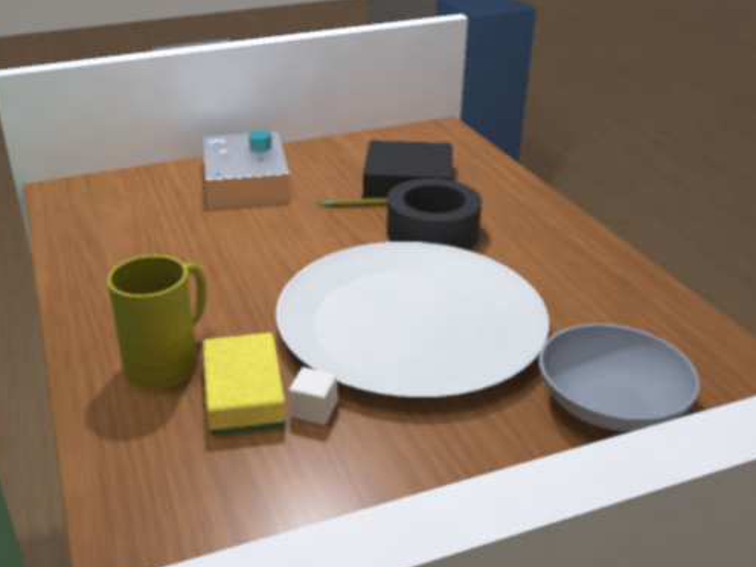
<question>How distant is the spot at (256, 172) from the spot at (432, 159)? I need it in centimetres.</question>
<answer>24 centimeters</answer>
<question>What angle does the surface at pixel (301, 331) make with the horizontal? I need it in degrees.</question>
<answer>25 degrees</answer>
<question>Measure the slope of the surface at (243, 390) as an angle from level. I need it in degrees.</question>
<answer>0 degrees</answer>
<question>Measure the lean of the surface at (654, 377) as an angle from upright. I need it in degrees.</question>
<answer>52 degrees</answer>
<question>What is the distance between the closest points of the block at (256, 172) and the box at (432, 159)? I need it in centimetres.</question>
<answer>10 centimeters</answer>
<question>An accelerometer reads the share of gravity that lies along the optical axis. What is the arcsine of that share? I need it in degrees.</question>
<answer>33 degrees</answer>
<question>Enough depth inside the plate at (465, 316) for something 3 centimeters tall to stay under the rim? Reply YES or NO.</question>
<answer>NO</answer>
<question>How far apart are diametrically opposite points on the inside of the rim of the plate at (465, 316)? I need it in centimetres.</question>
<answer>27 centimeters</answer>
